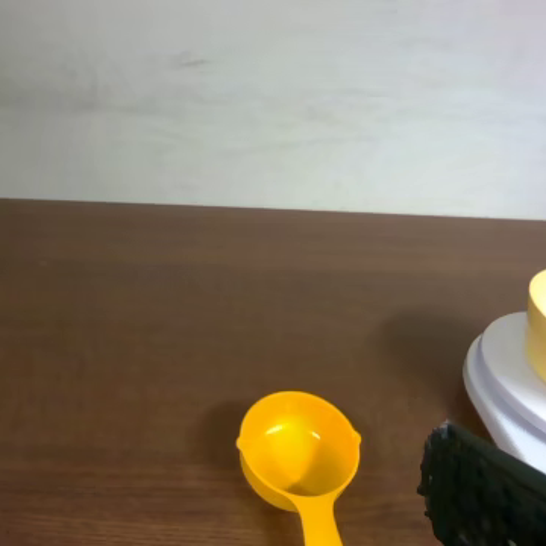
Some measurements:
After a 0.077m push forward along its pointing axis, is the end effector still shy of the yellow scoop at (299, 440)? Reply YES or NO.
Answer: YES
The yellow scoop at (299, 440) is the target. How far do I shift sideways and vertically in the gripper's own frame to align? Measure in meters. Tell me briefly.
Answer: Go 0.057m to the right and 0.147m down.
